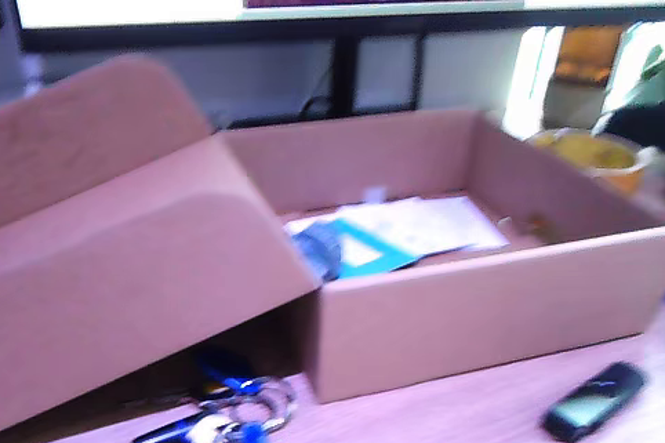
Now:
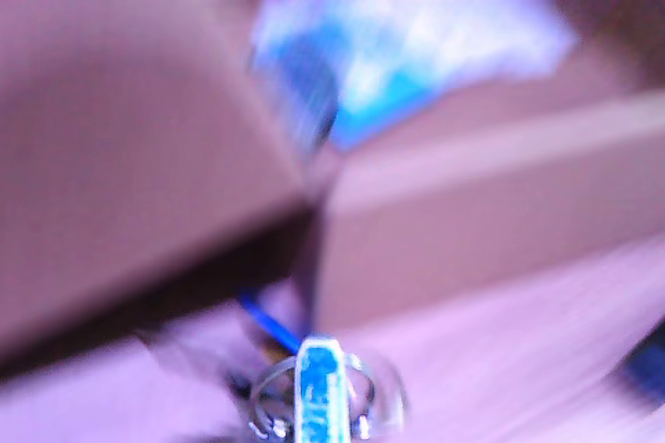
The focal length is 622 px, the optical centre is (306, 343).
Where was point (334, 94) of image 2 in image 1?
[339, 262]
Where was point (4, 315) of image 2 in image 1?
[128, 360]
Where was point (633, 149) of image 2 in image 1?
[519, 272]
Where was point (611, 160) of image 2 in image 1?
[505, 279]
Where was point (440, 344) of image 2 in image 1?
[410, 407]
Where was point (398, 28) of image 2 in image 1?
[384, 225]
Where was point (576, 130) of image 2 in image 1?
[474, 258]
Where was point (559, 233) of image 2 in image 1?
[486, 333]
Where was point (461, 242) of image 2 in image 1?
[415, 331]
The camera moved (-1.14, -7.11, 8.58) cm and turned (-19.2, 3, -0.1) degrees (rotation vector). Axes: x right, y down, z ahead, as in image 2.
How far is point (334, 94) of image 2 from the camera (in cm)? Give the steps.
Match in image 1: (339, 262)
Lens distortion: small
Without the rotation = (339, 262) rotated by (19.2, -3, 0.1) degrees = (308, 32)
Parallax in y = 32 − 94 = -62 px
Pixels from centre = 32 − 343 = -311 px
Depth = (focal length × move down − pixels from centre × move ahead) ÷ parallax = (622 × (-7.11) − (-311) × 8.58) ÷ (-62) = (-4422.42 − (-2668.38)) ÷ (-62) = -1754.04 ÷ (-62) = 28.3 cm
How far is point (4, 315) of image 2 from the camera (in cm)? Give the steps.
Match in image 1: (128, 360)
Lens distortion: small
Without the rotation = (128, 360) rotated by (19.2, -3, 0.1) degrees = (82, 143)
Parallax in y = 143 − 315 = -172 px
Pixels from centre = 143 − 343 = -200 px
Depth = (focal length × move down − pixels from centre × move ahead) ÷ parallax = (622 × (-7.11) − (-200) × 8.58) ÷ (-172) = (-4422.42 − (-1716)) ÷ (-172) = -2706.42 ÷ (-172) = 15.7 cm
